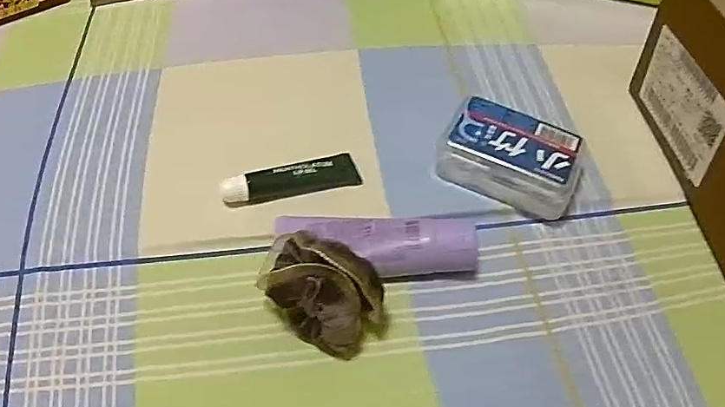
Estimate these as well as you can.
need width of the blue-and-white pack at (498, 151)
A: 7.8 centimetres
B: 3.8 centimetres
A
